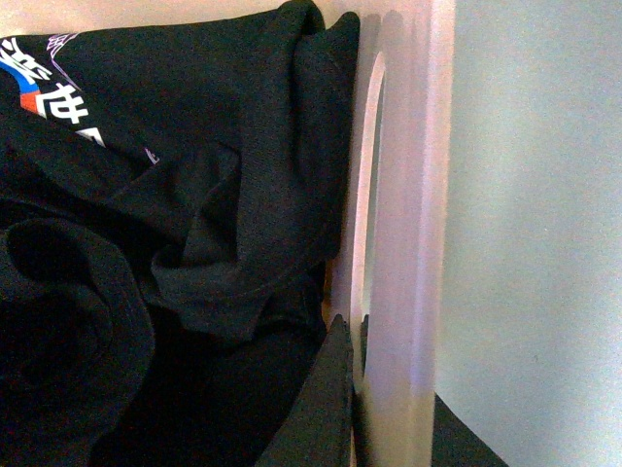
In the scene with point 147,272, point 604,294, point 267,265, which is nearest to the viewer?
point 267,265

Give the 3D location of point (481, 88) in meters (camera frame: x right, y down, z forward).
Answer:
(0.125, -0.110, 0.282)

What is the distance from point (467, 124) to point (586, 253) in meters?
0.127

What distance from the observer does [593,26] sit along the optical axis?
0.917 feet

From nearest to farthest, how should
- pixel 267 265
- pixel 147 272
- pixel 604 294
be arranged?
1. pixel 267 265
2. pixel 147 272
3. pixel 604 294

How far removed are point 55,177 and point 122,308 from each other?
86 mm

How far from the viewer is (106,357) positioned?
205 millimetres

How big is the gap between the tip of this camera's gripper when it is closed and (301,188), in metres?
0.050

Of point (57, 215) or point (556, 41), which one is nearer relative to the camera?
point (57, 215)

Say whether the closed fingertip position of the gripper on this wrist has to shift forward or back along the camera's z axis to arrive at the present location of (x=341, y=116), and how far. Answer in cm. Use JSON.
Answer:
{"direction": "forward", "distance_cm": 3.6}

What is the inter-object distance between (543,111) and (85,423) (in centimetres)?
33.9

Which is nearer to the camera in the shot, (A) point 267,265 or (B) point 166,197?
(A) point 267,265

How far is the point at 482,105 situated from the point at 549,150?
0.058 metres

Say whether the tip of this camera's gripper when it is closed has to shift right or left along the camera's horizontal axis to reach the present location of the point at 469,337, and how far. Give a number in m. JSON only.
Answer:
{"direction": "right", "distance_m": 0.107}

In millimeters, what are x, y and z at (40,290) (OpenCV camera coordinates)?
(-126, 24, 178)

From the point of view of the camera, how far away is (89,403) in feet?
0.590

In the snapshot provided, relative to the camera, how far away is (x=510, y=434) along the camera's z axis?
0.277 m

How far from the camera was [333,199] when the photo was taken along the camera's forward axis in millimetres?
136

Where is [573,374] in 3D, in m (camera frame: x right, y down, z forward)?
(0.189, 0.098, 0.276)

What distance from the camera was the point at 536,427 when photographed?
0.277 meters

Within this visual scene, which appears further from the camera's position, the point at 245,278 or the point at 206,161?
the point at 206,161

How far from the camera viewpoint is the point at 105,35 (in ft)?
0.682

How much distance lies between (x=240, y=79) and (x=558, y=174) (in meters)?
0.238

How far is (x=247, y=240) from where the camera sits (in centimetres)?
12.9

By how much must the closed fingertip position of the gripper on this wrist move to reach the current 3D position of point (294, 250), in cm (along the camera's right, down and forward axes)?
(-1.3, -1.8, 3.2)

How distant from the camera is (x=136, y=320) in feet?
0.657

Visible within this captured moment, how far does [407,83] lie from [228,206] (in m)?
0.142
